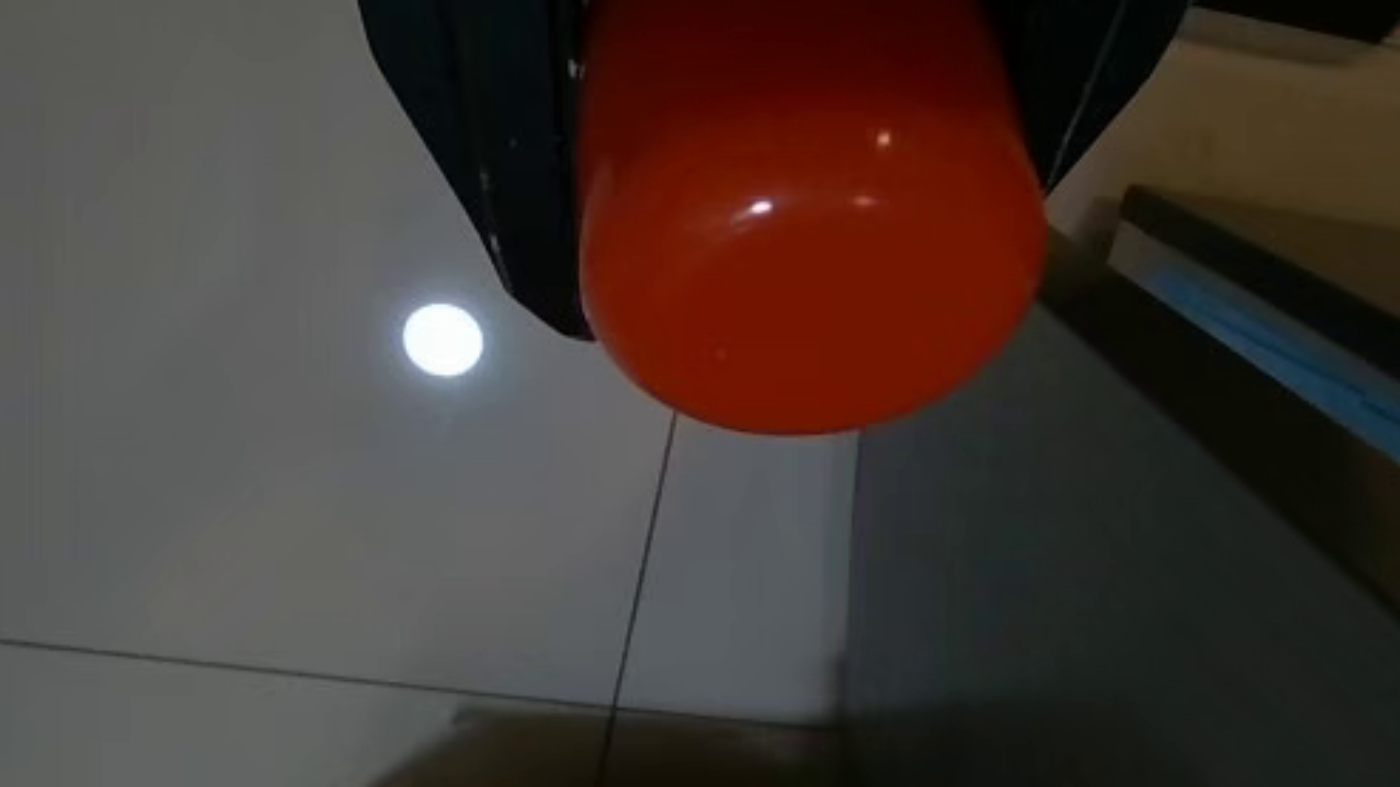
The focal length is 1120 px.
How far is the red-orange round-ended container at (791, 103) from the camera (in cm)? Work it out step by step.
Real size: about 2.4 cm
Endpoints: (580, 103), (1012, 103)
Size in pixels = 1012 - 580 = 432 px
Depth = focal length * real size / size in pixels = 1120 * 2.4 / 432 = 6.2 cm
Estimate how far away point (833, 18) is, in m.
0.06
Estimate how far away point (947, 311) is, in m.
0.07
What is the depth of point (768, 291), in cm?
6.3
